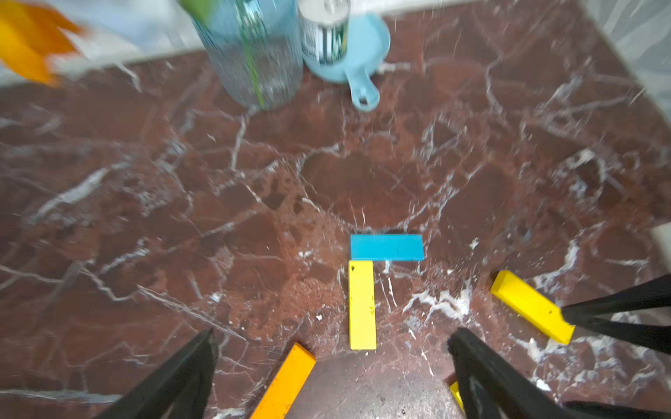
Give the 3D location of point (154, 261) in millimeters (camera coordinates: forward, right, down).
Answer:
(284, -217, 61)

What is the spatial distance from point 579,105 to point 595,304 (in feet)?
1.190

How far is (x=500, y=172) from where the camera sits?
0.343 m

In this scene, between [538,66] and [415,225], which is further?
[538,66]

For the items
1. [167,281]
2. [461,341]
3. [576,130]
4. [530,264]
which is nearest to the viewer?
[461,341]

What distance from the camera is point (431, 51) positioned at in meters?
0.399

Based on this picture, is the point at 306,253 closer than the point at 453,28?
Yes

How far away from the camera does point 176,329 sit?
0.870 ft

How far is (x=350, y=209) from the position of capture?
0.315 meters

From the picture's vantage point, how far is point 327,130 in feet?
1.136

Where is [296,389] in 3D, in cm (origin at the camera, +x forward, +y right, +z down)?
(24.4, -3.9, 17.7)

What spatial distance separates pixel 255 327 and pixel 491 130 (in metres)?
0.422

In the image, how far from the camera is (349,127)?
1.148 ft

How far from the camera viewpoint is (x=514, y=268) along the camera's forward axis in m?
0.305

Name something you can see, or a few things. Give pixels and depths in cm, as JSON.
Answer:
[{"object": "vase", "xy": [254, 54], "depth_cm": 28.4}, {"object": "can", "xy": [323, 32], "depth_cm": 32.6}]

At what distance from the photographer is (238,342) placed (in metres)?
0.265

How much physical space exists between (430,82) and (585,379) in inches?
16.37

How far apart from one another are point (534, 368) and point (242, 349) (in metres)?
0.339
